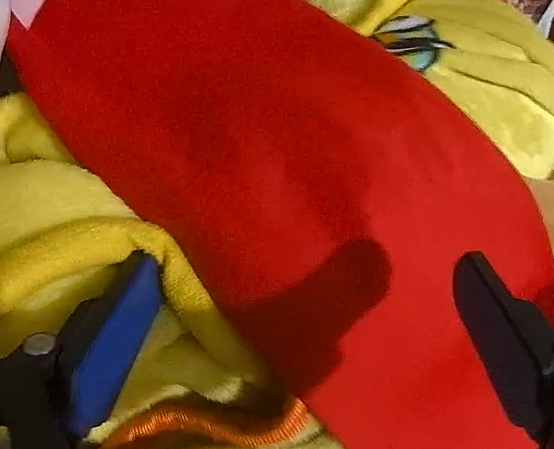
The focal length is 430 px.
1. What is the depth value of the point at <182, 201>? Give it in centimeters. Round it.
12 centimeters
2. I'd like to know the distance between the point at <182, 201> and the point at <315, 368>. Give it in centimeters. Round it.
6 centimeters
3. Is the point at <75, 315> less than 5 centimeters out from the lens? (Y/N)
N
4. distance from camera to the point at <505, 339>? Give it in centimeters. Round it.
8 centimeters
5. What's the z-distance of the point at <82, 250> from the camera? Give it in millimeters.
100 millimeters
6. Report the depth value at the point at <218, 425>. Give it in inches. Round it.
4 inches
